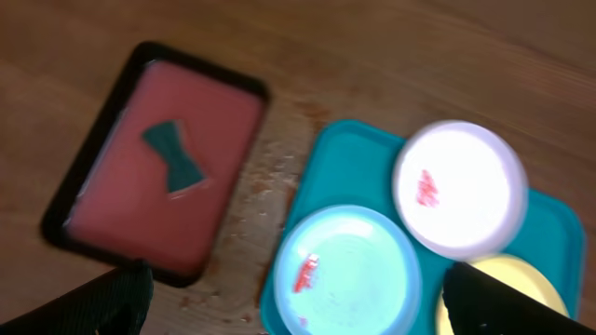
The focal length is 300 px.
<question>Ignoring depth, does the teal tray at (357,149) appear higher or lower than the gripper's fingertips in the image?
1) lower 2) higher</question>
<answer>2</answer>
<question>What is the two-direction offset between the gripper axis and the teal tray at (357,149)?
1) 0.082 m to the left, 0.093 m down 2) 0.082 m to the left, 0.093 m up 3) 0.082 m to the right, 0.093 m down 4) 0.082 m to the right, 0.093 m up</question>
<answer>3</answer>
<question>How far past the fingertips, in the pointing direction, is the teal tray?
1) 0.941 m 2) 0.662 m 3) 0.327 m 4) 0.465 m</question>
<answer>3</answer>
